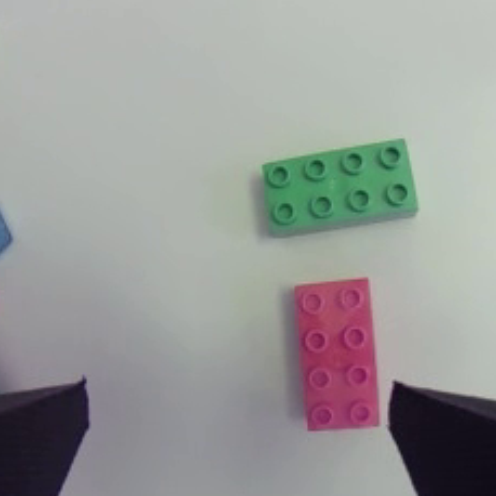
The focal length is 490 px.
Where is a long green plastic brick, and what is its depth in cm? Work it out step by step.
Position in the image: (343, 187)
Endpoints: (267, 200), (412, 176)
Apparent size = sqrt((412 - 267)^2 + (200 - 176)^2) = 147 px
Actual size: about 6.2 cm
Distance = focal length * actual size / apparent size = 490 * 6.2 / 147 = 20.7 cm
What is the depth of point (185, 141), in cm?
24.2
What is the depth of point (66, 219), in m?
0.260
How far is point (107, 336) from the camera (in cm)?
25.1
